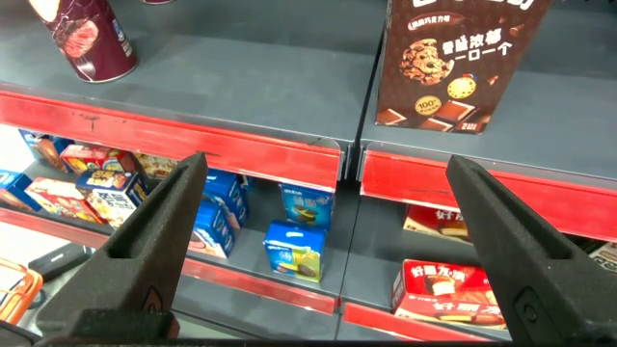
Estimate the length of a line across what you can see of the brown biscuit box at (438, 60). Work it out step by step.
Actual size ≈ 9.8 cm
Edge pixels: (382, 55), (516, 67)
Size in the image = √((516 - 382)² + (67 - 55)²) = 135 px
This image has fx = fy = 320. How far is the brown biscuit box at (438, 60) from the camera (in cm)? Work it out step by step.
Distance = focal length · actual size / size in the image = 320 · 9.8 / 135 = 23.2 cm
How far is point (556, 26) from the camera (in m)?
0.38
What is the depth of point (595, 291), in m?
0.07
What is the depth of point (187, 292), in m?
0.79
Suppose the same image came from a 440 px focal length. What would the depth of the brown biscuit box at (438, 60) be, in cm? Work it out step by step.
Distance = focal length · actual size / size in the image = 440 · 9.8 / 135 = 31.9 cm
